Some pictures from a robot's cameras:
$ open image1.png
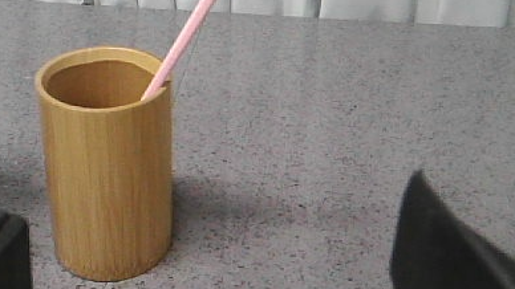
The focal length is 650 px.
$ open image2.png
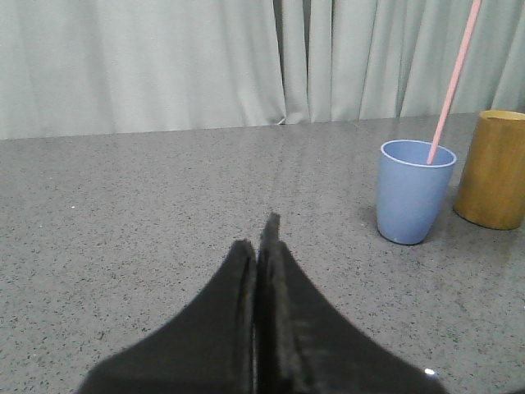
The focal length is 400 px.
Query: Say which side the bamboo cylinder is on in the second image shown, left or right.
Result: right
